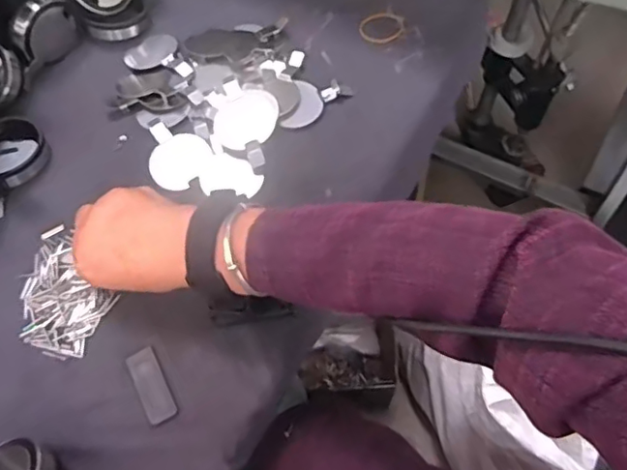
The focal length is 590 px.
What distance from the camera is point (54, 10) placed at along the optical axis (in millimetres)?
575

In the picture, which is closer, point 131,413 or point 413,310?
point 413,310

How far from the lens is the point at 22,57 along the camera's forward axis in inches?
22.24

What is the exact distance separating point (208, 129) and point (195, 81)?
5.6 cm

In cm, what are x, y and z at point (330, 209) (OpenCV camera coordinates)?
(1.0, -1.6, 35.7)

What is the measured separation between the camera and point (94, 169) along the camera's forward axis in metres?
0.537

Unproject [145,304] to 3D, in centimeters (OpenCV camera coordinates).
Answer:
(-13.1, 5.4, 45.9)

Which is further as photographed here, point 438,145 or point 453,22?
point 438,145

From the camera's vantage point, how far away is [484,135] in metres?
1.128

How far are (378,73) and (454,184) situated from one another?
55.2cm

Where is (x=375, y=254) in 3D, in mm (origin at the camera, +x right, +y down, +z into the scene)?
(35, 11, 333)

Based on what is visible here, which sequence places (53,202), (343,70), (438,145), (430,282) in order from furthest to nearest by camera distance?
(438,145) → (343,70) → (53,202) → (430,282)

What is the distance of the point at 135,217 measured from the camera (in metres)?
0.418

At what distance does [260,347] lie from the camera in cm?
44.1

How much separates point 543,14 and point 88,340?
878 mm

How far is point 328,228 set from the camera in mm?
348

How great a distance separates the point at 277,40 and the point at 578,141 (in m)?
0.912

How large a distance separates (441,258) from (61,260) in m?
0.326

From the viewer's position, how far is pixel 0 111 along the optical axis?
1.821ft

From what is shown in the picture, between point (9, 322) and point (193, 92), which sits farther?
point (193, 92)

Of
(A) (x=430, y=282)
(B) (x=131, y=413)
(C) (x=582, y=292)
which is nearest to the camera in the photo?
(C) (x=582, y=292)

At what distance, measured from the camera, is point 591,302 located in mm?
260

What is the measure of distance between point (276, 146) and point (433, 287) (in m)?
0.261
